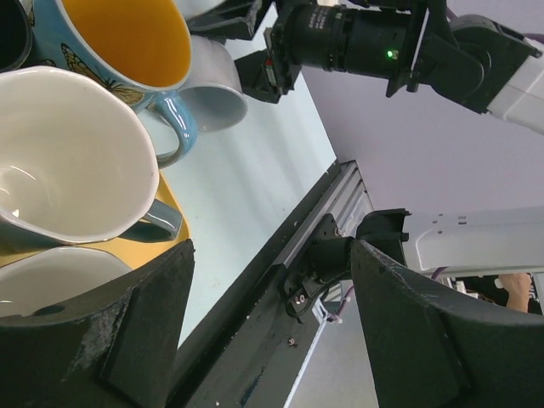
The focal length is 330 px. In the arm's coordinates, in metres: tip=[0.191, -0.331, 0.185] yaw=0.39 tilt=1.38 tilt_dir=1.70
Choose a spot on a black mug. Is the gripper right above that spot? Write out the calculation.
Black mug: pixel (15, 33)
Going straight down, the gripper lands at: (86, 281)
Error right in the picture ~ -0.095 m
Error up in the picture ~ 0.110 m
Picture right, in the arm's axes = (cos(yaw), sin(yaw)) = (cos(0.39), sin(0.39)) = (0.925, 0.380)
Picture up, in the arm's axes = (-sin(yaw), cos(yaw)) = (-0.380, 0.925)
Move = error right * picture right + error up * picture up = -0.095 * (0.925, 0.380) + 0.110 * (-0.380, 0.925) = (-0.130, 0.066) m
Goal = tip + move = (0.191, -0.331) + (-0.130, 0.066) = (0.061, -0.265) m
Length of the move = sqrt((-0.130)**2 + 0.066**2) = 0.146 m
Lined up (within 0.02 m)? 0.146 >= 0.02, so no
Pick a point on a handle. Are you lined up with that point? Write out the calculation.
Handle: pixel (168, 105)
Going straight down, the gripper lands at: (86, 281)
Error right in the picture ~ -0.017 m (as if seen from straight overhead; perspective puts the point's pixel right of the landing spot)
Error up in the picture ~ 0.101 m
Picture right, in the arm's axes = (cos(yaw), sin(yaw)) = (cos(0.39), sin(0.39)) = (0.925, 0.380)
Picture up, in the arm's axes = (-sin(yaw), cos(yaw)) = (-0.380, 0.925)
Move = error right * picture right + error up * picture up = -0.017 * (0.925, 0.380) + 0.101 * (-0.380, 0.925) = (-0.054, 0.087) m
Goal = tip + move = (0.191, -0.331) + (-0.054, 0.087) = (0.137, -0.244) m
Length of the move = sqrt((-0.054)**2 + 0.087**2) = 0.102 m
Lined up (within 0.02 m)? 0.102 >= 0.02, so no
